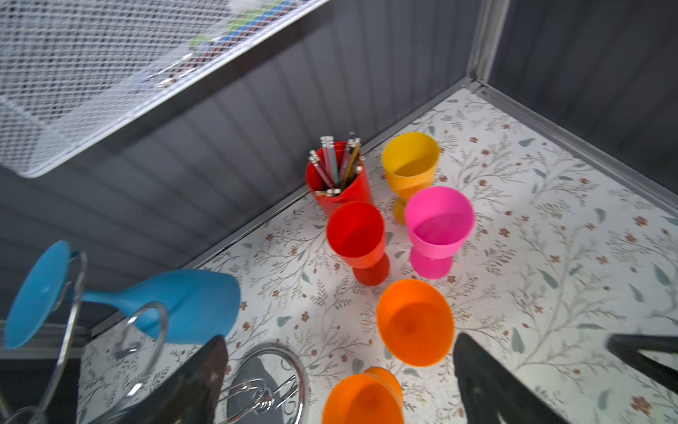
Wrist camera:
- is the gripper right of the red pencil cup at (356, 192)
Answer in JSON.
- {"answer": false}
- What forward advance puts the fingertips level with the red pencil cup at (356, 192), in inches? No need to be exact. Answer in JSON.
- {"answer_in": 12}
